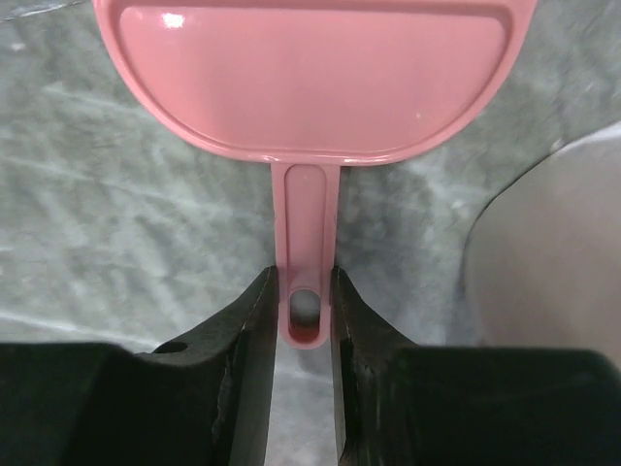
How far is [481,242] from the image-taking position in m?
0.14

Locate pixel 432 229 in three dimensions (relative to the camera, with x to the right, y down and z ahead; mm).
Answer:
(42, -1, 140)

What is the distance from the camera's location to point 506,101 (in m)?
0.12

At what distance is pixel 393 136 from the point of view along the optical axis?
12.1cm

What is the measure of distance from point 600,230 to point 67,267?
0.614 feet

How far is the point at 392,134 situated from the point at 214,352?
0.09 m

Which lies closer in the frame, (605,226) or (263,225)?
(605,226)

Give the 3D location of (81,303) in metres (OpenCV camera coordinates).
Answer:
(-0.105, 0.032, 0.168)

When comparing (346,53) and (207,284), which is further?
(207,284)

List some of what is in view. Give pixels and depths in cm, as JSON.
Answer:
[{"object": "pink brush", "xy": [310, 78], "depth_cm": 11.5}]

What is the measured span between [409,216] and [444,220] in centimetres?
1.3

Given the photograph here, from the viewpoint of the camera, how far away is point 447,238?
142 millimetres

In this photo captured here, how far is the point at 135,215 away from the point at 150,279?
29mm

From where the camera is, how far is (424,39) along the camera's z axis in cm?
10.9

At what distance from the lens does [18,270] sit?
16.2 centimetres

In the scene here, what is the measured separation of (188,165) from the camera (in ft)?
0.44

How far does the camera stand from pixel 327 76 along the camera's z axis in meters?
0.11

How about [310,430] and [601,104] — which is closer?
[601,104]
